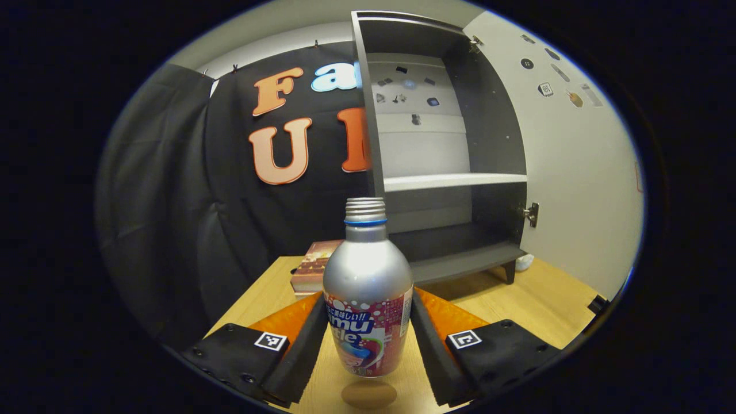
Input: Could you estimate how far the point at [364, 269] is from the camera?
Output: approx. 102 millimetres
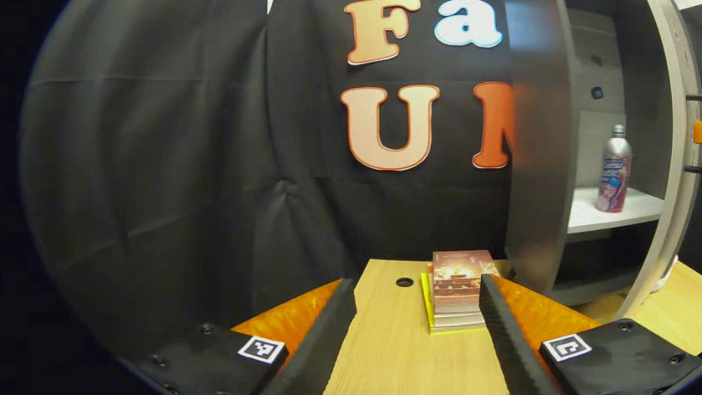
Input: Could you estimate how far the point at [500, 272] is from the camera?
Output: approx. 733 millimetres
